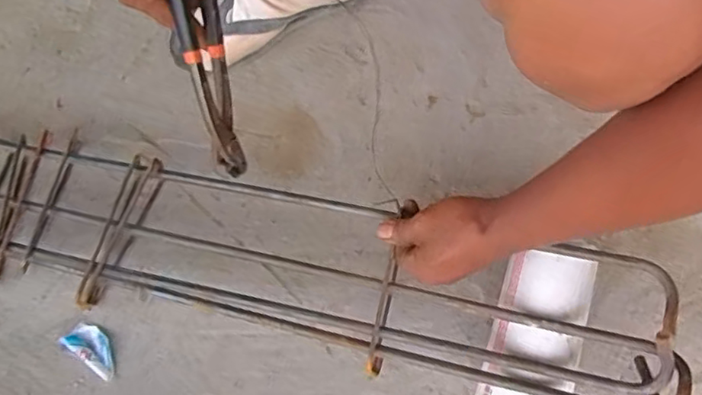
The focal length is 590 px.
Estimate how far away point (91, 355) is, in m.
0.548
